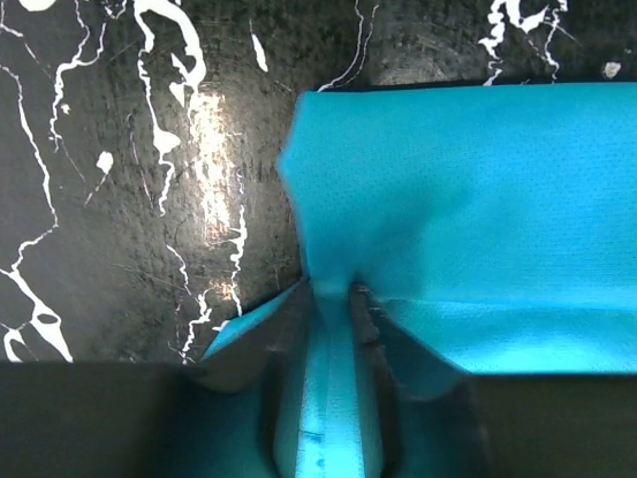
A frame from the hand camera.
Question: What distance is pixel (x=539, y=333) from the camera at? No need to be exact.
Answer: 137 millimeters

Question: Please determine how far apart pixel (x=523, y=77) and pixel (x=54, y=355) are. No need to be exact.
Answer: 188 millimeters

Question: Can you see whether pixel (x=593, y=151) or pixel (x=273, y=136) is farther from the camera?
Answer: pixel (x=273, y=136)

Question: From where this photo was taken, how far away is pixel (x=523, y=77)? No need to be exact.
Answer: 128 millimeters

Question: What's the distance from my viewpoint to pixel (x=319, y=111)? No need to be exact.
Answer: 128 millimeters

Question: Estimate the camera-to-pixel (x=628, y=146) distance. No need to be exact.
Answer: 113 millimeters

